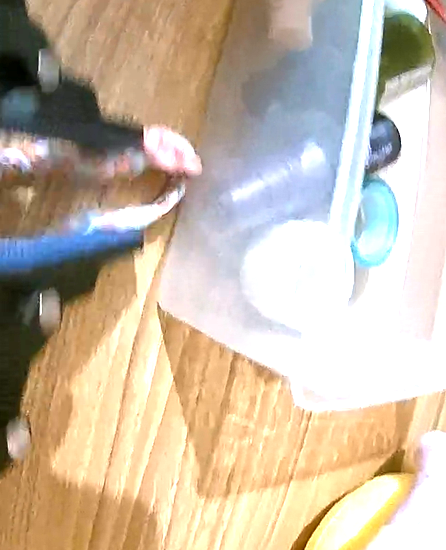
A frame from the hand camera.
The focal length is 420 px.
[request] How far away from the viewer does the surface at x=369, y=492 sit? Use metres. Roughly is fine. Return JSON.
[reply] {"estimate_m": 0.19}
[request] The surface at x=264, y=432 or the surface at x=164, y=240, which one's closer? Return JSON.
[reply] {"estimate": "surface at x=164, y=240"}
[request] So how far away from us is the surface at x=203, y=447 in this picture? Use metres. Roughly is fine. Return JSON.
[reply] {"estimate_m": 0.16}
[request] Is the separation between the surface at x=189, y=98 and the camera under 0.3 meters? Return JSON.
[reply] {"estimate": true}
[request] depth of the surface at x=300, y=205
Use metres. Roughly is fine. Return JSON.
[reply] {"estimate_m": 0.09}
